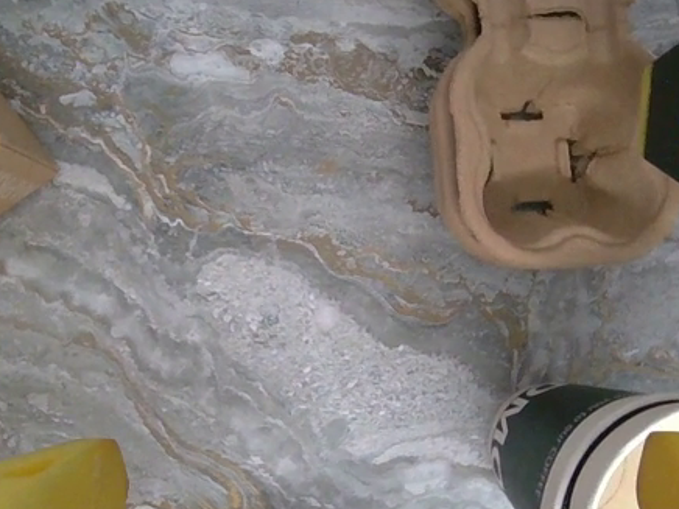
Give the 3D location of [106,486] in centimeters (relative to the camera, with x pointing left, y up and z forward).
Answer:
(3.4, -3.4, 9.1)

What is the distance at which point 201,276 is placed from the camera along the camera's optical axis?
29.7 cm

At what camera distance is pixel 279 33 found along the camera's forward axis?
0.307 m

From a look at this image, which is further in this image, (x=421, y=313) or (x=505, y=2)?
(x=421, y=313)

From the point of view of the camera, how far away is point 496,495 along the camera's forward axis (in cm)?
30.3

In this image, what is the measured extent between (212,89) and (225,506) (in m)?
0.201

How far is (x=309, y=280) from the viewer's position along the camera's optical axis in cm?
30.1

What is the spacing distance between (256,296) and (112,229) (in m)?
0.075

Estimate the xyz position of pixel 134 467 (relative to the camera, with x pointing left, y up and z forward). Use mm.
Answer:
(95, -99, 290)

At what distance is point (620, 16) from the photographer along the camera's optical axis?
266 millimetres

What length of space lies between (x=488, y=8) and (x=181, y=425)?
23.8 centimetres

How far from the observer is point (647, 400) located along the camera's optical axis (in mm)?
200

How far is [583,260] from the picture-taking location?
10.22 inches

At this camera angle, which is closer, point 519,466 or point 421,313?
point 519,466

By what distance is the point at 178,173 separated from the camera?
0.299 m

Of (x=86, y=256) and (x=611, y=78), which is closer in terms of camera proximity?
(x=611, y=78)

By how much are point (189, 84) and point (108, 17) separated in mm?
51

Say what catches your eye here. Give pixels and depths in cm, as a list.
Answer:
- takeout coffee (597, 464): 18.6 cm
- brown pulp cup carrier (550, 117): 28.7 cm
